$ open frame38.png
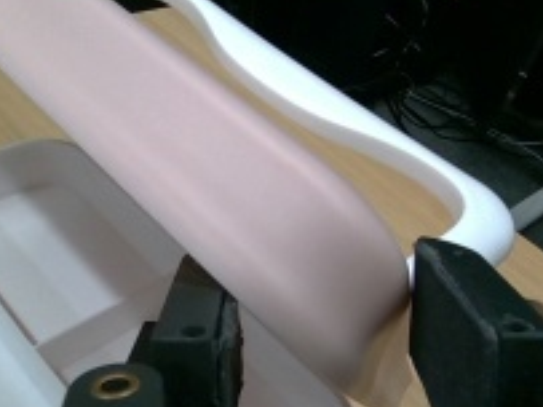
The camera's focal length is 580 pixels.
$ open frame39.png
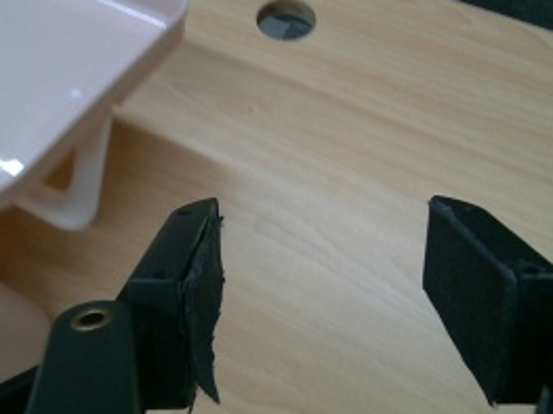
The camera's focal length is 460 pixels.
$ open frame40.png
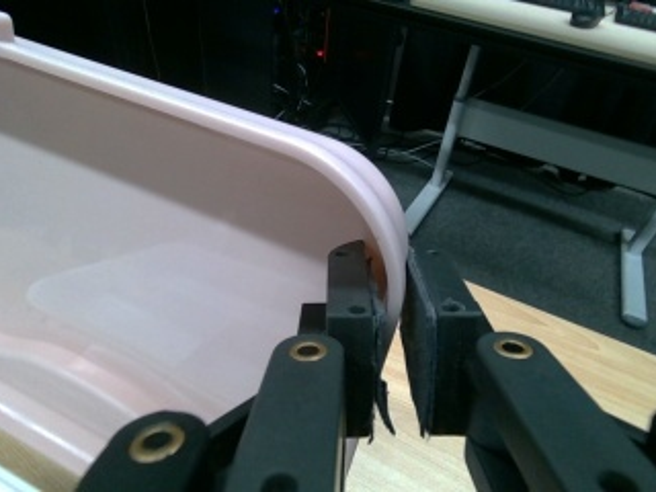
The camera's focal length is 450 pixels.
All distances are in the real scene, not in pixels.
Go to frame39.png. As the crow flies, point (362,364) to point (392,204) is 0.105 metres.
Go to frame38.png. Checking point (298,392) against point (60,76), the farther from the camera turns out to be point (298,392).
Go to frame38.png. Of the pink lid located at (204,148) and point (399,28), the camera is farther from point (399,28).
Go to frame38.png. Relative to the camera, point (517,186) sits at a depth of 1.776 metres.
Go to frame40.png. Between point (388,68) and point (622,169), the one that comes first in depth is point (622,169).
